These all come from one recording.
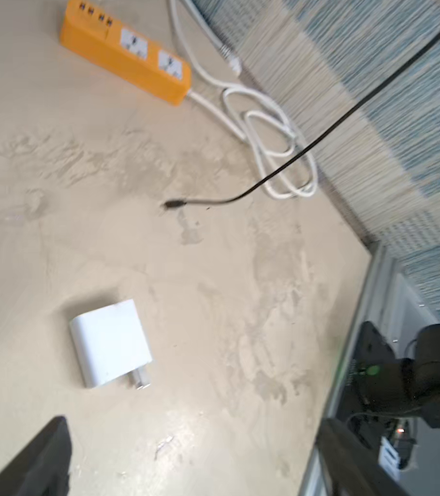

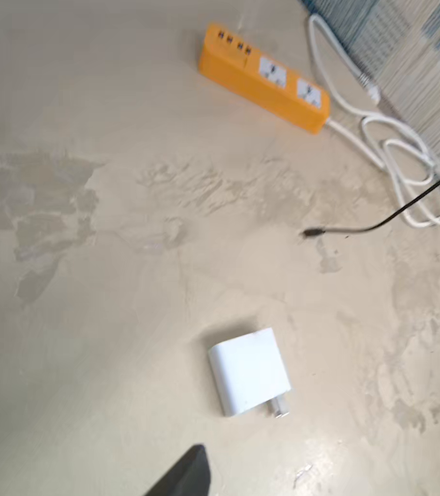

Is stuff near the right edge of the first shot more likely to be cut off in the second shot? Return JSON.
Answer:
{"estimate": "yes"}
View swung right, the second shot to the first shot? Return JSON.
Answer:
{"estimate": "yes"}
